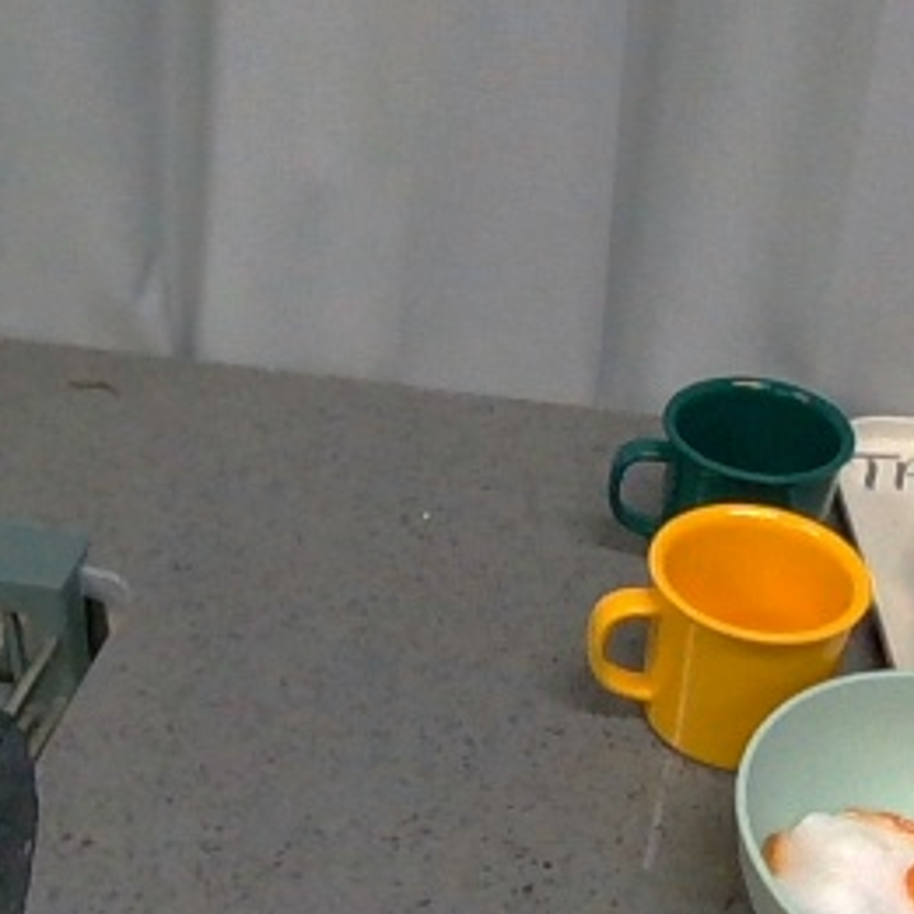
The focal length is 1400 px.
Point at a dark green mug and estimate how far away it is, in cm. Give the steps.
Pixel: (747, 439)
Opposite edges: (613, 463), (854, 438)
Size in the image = sqrt((854 - 613)^2 + (463 - 438)^2) = 242 px
Physical size: about 9.7 cm
Distance = focal length * physical size / size in the image = 1400 * 9.7 / 242 = 56.1 cm
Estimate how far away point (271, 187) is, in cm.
66.3
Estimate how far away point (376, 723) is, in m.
0.506
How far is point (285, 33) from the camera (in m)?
0.618
